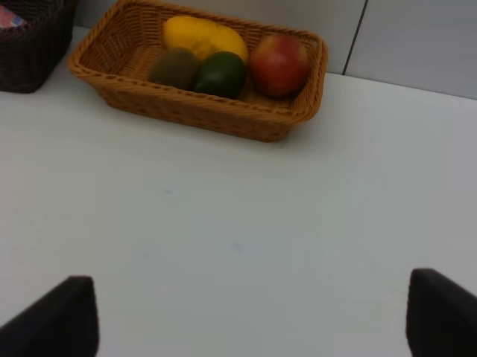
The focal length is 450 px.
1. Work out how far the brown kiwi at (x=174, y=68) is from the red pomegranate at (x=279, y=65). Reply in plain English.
Between the brown kiwi at (x=174, y=68) and the red pomegranate at (x=279, y=65), the distance is 5.1 inches.
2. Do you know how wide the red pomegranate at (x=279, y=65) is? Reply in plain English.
The estimated width of the red pomegranate at (x=279, y=65) is 3.2 inches.
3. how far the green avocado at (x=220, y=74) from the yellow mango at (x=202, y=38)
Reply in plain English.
The distance from the green avocado at (x=220, y=74) to the yellow mango at (x=202, y=38) is 3.6 inches.
